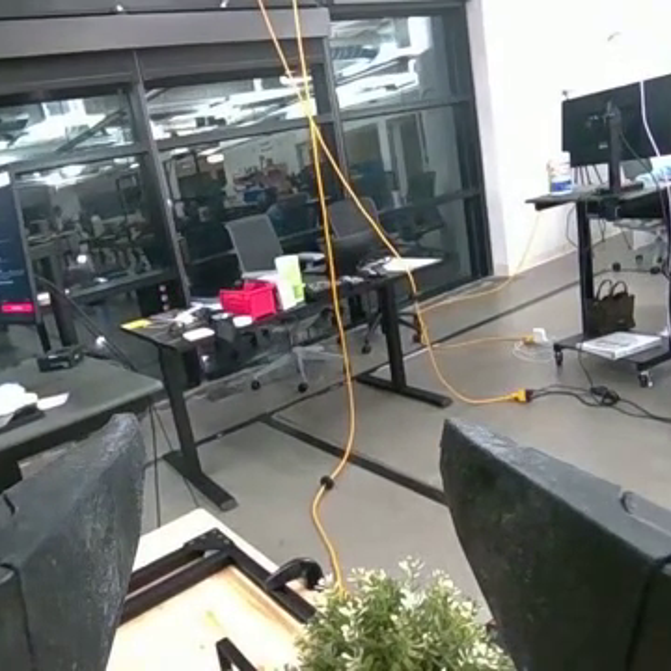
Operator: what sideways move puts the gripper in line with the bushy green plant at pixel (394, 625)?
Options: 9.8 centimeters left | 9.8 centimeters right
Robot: 9.8 centimeters right
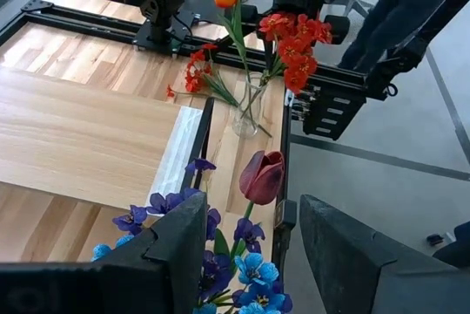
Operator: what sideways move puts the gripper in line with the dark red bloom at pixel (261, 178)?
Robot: 1.3 centimeters right
